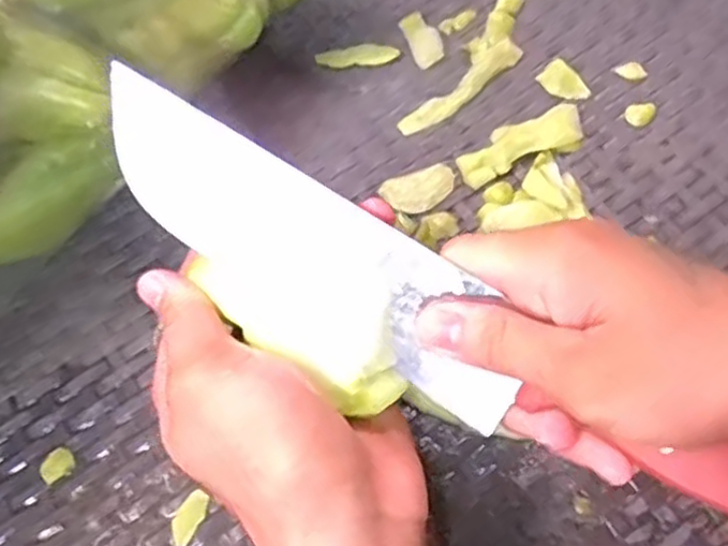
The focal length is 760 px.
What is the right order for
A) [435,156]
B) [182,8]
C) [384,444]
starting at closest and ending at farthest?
[384,444], [182,8], [435,156]

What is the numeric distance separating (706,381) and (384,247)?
4.76 inches

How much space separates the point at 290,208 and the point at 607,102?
9.17 inches

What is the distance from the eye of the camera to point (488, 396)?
0.278m

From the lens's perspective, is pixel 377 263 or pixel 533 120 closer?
pixel 377 263

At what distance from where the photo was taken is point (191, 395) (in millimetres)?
250

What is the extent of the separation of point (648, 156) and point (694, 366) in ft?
0.689

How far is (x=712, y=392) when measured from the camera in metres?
0.228

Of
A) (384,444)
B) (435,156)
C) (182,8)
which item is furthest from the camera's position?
(435,156)

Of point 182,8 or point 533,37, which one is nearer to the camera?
point 182,8

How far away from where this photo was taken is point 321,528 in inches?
9.33

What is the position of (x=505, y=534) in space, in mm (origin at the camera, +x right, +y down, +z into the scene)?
(64, 118, 336)

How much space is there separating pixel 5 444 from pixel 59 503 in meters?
0.046

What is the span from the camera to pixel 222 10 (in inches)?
15.91

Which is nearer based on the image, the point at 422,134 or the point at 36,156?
the point at 36,156

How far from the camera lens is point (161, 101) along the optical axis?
0.290 metres

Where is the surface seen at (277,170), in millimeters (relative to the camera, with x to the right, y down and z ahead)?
(-31, -37, 287)

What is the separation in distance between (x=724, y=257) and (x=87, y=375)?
0.337 meters

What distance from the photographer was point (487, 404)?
278 mm

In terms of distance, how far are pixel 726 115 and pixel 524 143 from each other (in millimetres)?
112

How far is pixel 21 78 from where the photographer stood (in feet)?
1.208

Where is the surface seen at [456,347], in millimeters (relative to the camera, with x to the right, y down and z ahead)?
(33, 26, 267)

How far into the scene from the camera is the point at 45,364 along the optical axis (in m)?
0.431
